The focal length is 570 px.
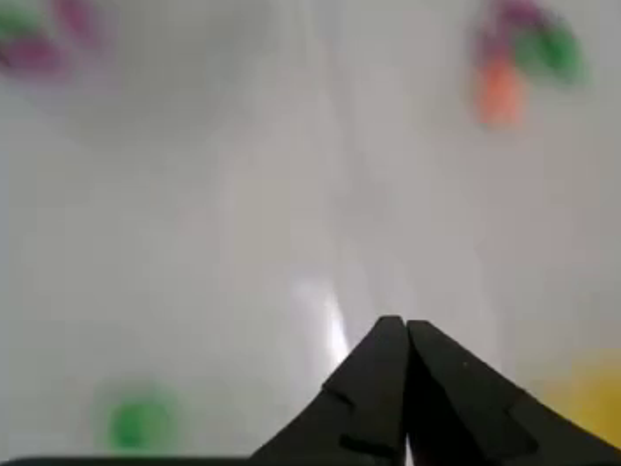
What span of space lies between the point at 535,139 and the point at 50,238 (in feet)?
0.799

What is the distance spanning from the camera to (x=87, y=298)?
257 mm

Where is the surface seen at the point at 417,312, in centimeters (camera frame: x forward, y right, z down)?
(26.4, 5.0, 3.7)

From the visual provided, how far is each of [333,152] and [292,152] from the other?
20 mm

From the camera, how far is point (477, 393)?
0.238ft

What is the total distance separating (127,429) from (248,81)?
0.169m

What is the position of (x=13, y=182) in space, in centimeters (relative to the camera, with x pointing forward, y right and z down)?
(26.7, -13.4, -2.3)

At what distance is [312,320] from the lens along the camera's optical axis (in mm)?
255

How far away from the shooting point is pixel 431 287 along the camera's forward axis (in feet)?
0.879

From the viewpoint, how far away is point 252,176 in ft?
0.890

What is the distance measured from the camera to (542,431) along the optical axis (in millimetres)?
62

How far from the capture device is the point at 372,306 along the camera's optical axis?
0.857 ft

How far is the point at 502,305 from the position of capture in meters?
0.270

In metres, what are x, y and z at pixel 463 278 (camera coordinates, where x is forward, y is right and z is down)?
(0.271, 0.074, 0.022)

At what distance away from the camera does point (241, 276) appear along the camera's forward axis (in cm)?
25.7

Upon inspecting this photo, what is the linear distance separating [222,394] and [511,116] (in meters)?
0.203

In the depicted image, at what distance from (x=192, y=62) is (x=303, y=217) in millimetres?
96

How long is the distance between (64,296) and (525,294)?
21.3 cm
